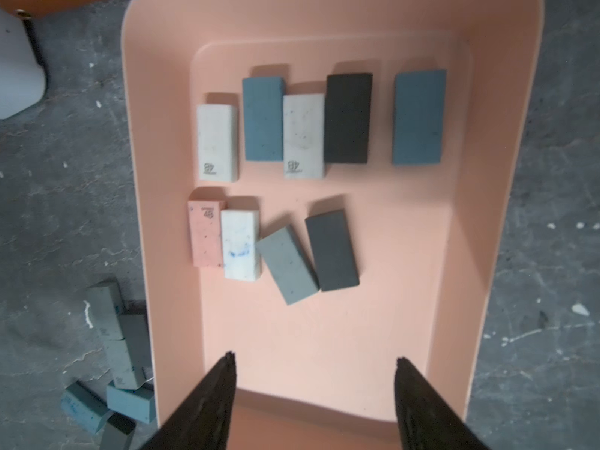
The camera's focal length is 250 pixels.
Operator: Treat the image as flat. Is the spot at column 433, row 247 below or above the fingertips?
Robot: In the image, the spot at column 433, row 247 is above the fingertips.
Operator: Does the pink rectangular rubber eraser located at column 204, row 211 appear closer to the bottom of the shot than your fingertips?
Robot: No.
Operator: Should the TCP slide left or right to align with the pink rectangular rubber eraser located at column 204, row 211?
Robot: It's left for the pink rectangular rubber eraser located at column 204, row 211.
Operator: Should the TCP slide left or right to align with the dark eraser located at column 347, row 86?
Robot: It's right for the dark eraser located at column 347, row 86.
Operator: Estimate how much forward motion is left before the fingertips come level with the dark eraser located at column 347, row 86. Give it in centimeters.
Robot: The dark eraser located at column 347, row 86: 9.3 cm.
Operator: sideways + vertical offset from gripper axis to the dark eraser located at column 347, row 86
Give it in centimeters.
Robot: To center the dark eraser located at column 347, row 86 on the tool axis, the gripper moves 1.4 cm right and 9.0 cm up.
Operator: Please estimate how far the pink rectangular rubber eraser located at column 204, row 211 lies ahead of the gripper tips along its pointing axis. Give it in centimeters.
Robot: 9.3 cm ahead.
